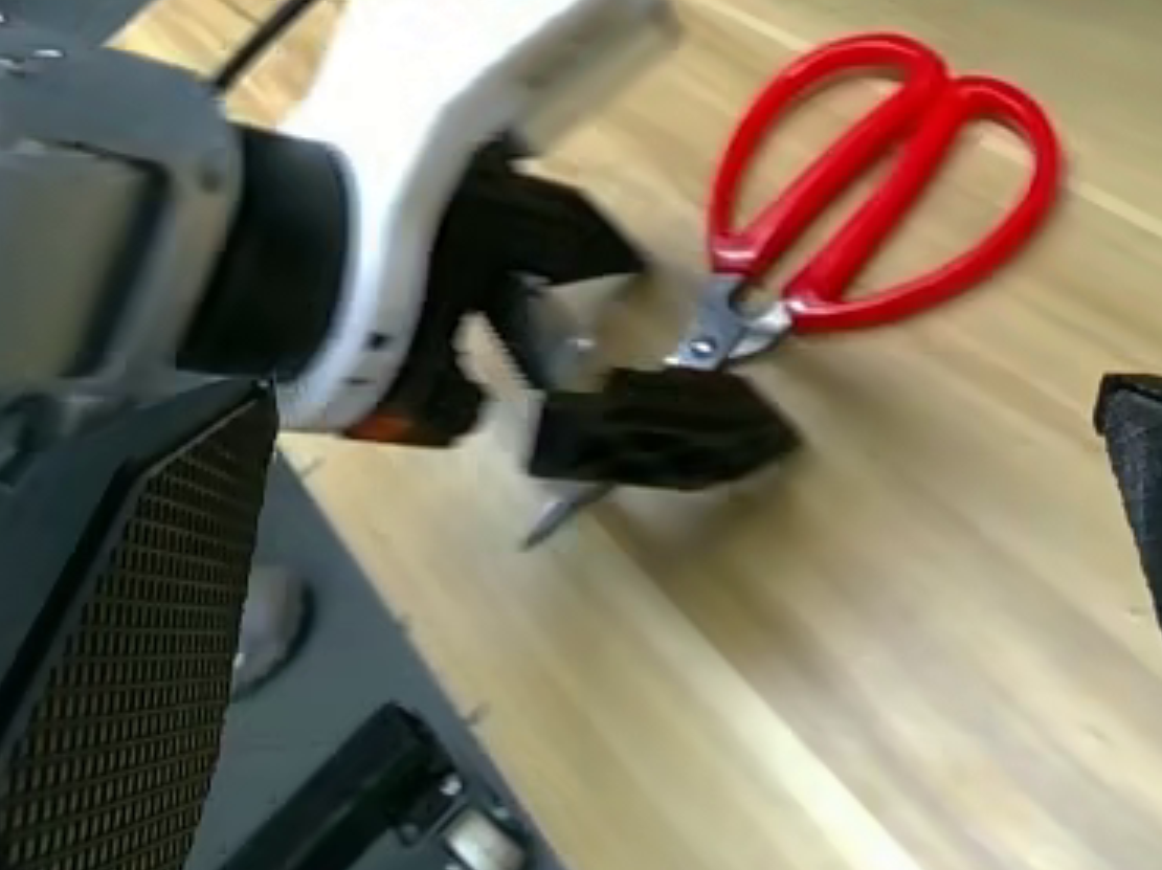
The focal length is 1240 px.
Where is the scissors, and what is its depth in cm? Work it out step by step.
Location: (931, 105)
Opposite edges: (707, 224), (1053, 130)
Apparent span = sqrt((1053 - 707)**2 + (224 - 130)**2) = 359 px
Real span ~ 9.1 cm
Depth = focal length * real span / apparent span = 1240 * 9.1 / 359 = 31.4 cm
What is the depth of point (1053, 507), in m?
0.261
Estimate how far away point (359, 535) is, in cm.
33.6
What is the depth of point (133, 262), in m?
0.207
